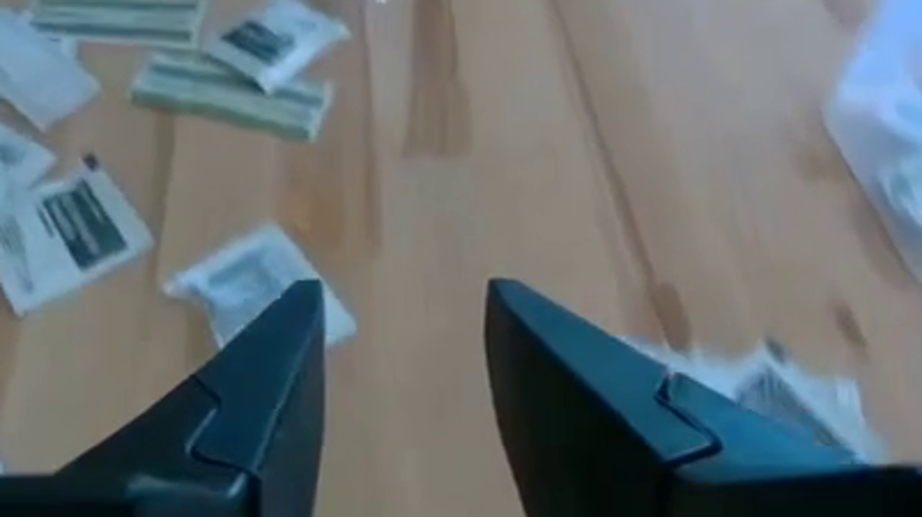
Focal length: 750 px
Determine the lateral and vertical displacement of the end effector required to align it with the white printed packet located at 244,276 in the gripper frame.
Left: 5.0 centimeters; down: 7.3 centimeters.
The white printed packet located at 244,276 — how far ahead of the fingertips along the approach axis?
15.7 centimeters.
